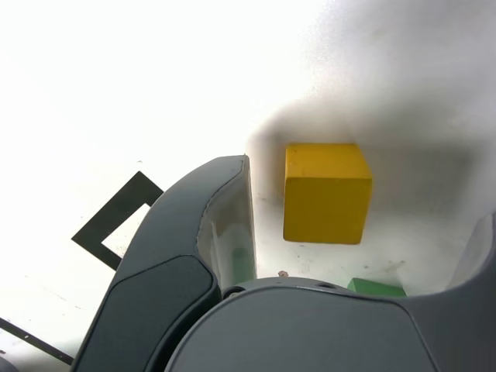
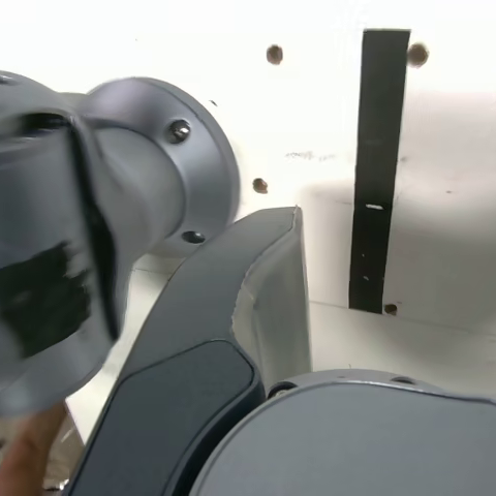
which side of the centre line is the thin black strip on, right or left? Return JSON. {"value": "right"}
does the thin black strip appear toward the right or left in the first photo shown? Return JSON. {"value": "left"}
